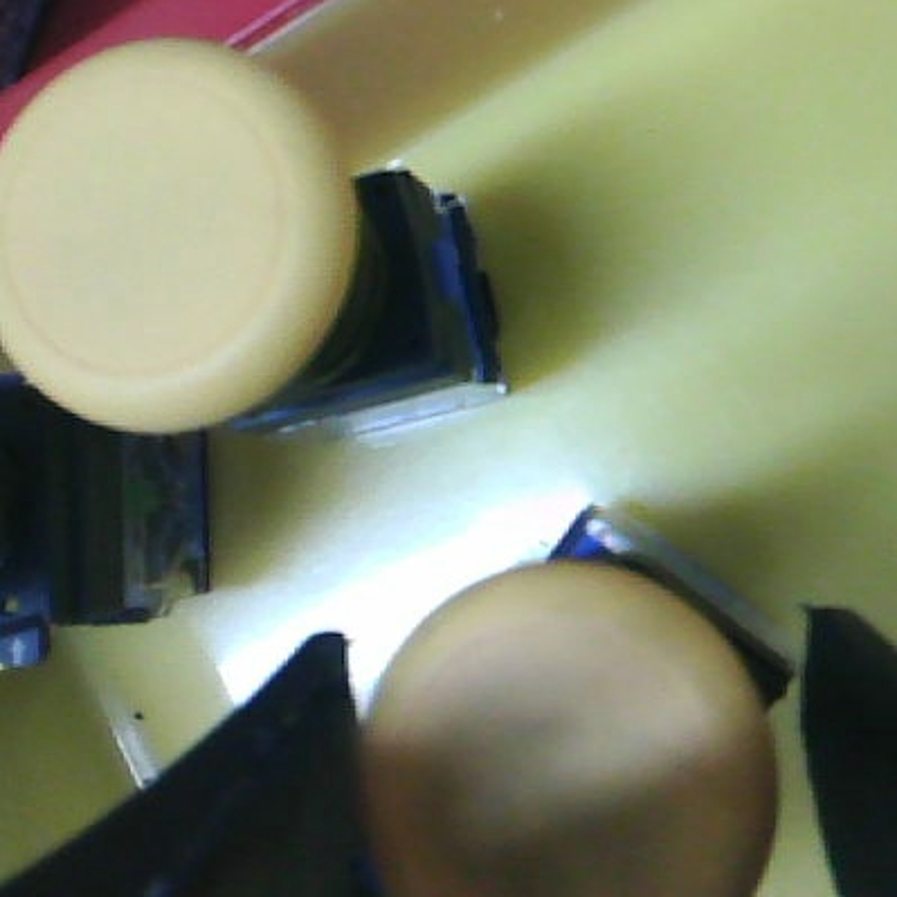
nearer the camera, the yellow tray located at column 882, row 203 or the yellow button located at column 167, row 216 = The yellow button
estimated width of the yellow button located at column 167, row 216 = 3.8 cm
